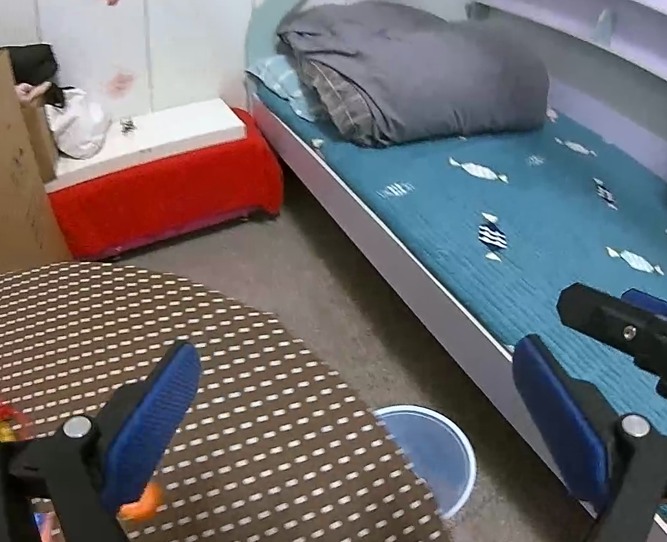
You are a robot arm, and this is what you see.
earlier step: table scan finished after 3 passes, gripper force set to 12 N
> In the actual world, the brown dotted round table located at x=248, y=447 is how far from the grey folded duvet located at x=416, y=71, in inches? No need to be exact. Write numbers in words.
Forty-two inches
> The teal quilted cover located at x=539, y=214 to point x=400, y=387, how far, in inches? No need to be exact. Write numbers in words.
Twenty-three inches
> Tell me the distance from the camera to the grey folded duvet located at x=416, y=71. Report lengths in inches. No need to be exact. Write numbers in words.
Forty inches
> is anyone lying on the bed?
No, there's nobody on the bed.
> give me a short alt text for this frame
Gripper over a table in a bedroom
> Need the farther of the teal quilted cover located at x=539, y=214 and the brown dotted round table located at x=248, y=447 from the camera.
The teal quilted cover
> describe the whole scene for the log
A gripper with blue pads is over a round table with a brown patterned cover, in a small bedroom. A bed with teal candy-print bedding and a bundled grey duvet runs along the right side, with a round bin on the floor between it and the table. At the back is a low piece with a white top and red cloth, next to some cardboard.
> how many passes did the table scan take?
3 passes
